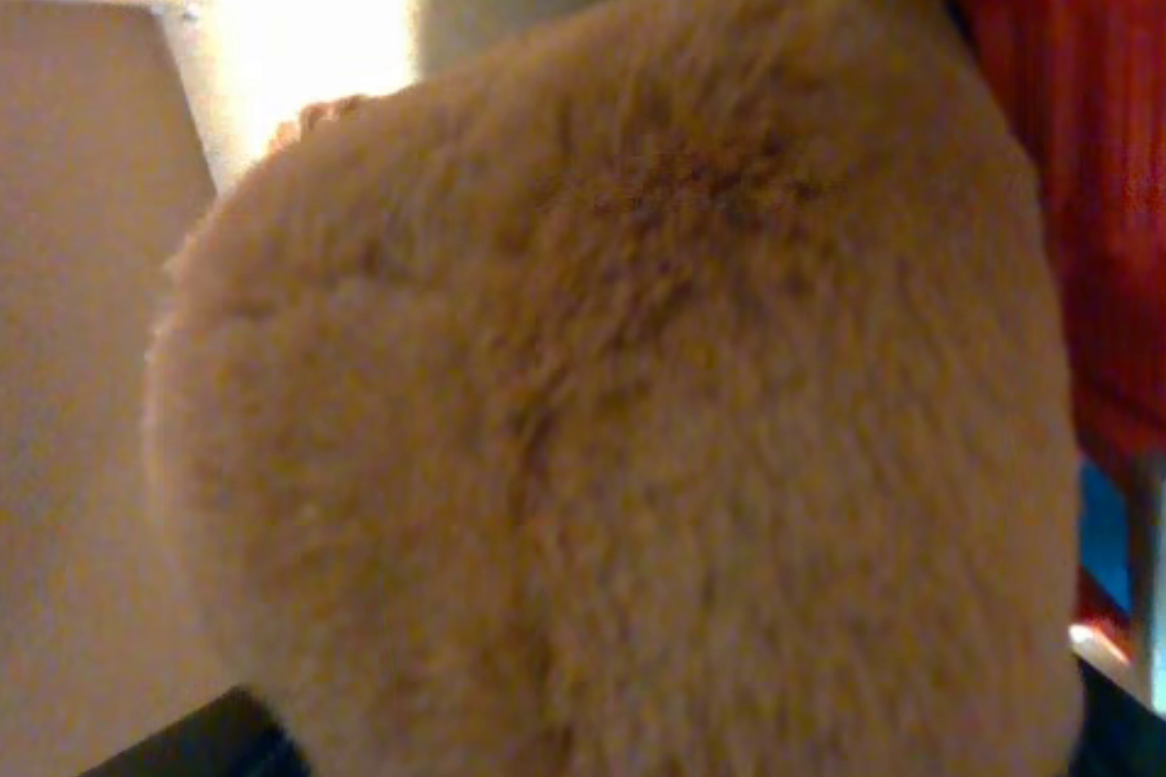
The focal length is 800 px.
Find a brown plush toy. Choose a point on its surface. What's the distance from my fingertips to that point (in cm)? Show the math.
Where the fingertips would meet: at (682, 627), depth ≈ 9.5 cm
Brown plush toy: at (612, 460), depth ≈ 5.7 cm
Ahead = object depth − fingertip depth = 5.7 − 9.5 = -3.8 cm
Right of the fingertips ≈ -0.5 cm
Down from the fingertips ≈ -2.6 cm
Total distance = √(ahead² + right² + down²) = √((-3.8)² + (-0.5)² + (-2.6)²) = 4.6 cm
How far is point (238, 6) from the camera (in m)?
0.12
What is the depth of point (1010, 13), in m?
0.07
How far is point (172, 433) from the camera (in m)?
0.06
